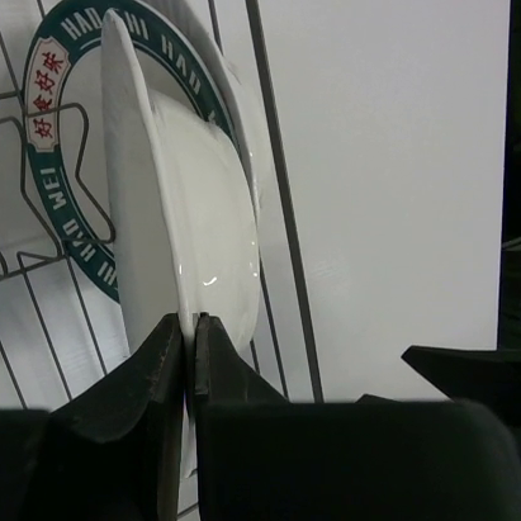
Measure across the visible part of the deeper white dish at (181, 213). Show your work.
Actual size ≈ 5.2 cm
Edges: (109, 187), (244, 174)
Size in pixels = sqrt((244 - 109)^2 + (187 - 174)^2) = 136 px
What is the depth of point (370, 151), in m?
0.492
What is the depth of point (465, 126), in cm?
55.4
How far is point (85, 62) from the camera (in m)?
0.279
